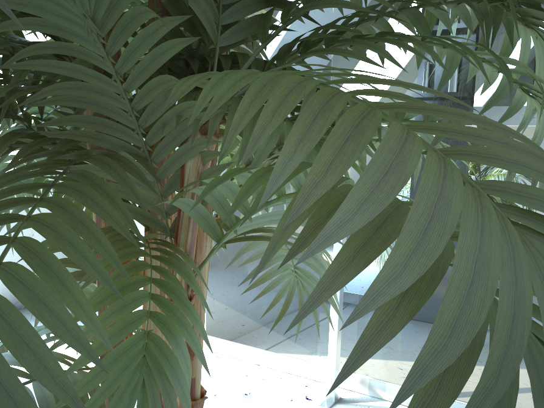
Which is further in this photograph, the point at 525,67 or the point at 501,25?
the point at 501,25

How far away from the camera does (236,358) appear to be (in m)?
2.02

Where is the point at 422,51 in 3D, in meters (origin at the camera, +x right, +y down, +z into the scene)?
(0.16, -0.16, 0.59)

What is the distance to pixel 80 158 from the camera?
0.48 meters

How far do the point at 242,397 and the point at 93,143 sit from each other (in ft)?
4.56

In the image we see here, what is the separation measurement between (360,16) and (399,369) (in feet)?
4.69

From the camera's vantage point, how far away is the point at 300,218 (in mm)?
269

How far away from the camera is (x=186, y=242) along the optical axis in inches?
20.4

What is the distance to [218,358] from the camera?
202 centimetres

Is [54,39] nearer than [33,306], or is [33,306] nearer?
[33,306]

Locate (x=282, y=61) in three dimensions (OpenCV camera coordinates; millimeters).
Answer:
(9, -131, 502)

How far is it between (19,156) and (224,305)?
1601mm

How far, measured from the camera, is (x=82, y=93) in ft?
1.47

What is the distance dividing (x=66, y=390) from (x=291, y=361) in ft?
5.48

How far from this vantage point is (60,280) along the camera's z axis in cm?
35

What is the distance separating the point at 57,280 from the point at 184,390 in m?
0.13

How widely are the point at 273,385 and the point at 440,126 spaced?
169 cm

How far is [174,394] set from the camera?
1.29ft

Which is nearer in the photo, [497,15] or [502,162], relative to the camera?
[502,162]

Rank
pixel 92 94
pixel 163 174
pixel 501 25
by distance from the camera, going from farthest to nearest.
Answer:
pixel 501 25, pixel 163 174, pixel 92 94

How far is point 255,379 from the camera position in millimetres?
1840

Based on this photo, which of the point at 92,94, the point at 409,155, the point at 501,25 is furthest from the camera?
the point at 501,25

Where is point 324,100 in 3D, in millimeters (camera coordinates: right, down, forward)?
(24, -47, 246)
